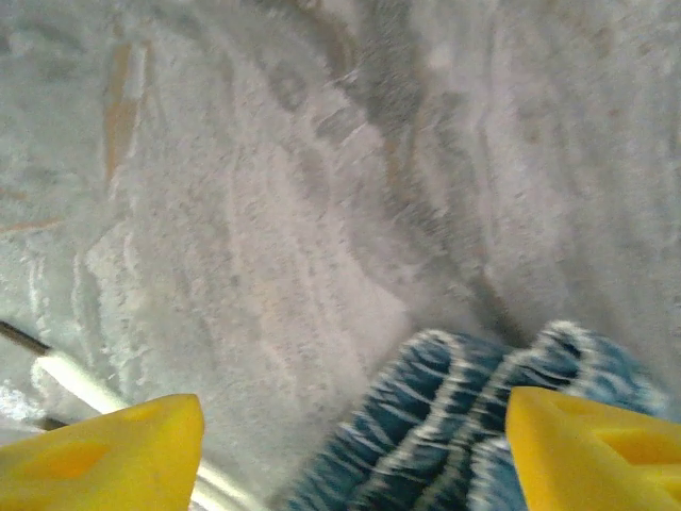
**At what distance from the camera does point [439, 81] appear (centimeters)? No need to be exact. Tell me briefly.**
Estimated at 20 cm.

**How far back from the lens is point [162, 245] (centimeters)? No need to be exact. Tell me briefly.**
Close to 16 cm.

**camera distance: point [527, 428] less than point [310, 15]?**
yes

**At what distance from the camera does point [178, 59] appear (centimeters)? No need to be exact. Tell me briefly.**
Maybe 16 cm.

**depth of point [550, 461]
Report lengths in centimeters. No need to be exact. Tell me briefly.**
Point [550, 461] sits about 7 cm away.

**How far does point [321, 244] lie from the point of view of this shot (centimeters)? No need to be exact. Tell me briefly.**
Its depth is about 18 cm.

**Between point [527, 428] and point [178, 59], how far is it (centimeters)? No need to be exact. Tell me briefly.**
~16 cm

